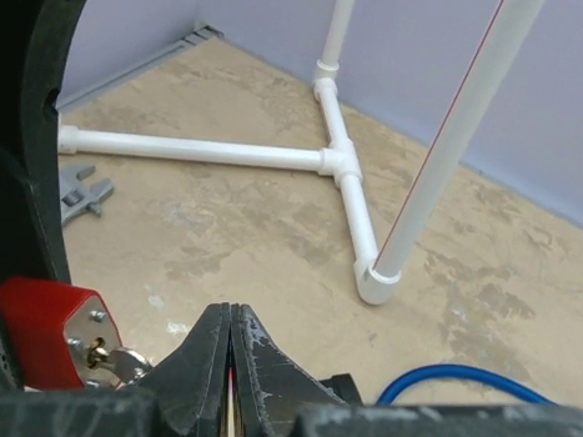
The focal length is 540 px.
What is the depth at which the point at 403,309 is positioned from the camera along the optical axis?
0.579 meters

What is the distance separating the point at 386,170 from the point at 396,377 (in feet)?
0.991

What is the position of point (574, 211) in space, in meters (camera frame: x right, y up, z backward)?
(0.376, 0.009, -0.762)

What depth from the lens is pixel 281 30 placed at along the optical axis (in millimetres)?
851

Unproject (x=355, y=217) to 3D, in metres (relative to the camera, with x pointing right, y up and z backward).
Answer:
(0.070, 0.000, -0.623)

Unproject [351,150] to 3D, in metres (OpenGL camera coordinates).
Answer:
(0.073, 0.085, -0.696)

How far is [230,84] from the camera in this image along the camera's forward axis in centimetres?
80.3

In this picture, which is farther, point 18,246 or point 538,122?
point 538,122

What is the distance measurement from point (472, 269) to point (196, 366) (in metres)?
0.594

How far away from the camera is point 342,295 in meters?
0.575

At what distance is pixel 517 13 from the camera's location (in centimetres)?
35.0

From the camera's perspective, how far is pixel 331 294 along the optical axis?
573mm

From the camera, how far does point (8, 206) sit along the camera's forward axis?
12.9 cm

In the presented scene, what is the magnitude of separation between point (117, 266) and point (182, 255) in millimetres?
69

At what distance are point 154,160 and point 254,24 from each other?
34.2cm

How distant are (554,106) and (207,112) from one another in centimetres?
44.2

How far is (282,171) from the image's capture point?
690 millimetres

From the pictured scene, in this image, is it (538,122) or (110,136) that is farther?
(538,122)

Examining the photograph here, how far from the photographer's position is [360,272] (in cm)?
56.8

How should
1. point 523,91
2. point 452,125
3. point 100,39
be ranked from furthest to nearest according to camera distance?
point 100,39 → point 523,91 → point 452,125

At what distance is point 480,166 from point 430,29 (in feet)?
0.682

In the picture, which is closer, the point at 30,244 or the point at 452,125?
the point at 30,244

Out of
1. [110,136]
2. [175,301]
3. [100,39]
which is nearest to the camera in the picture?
[175,301]
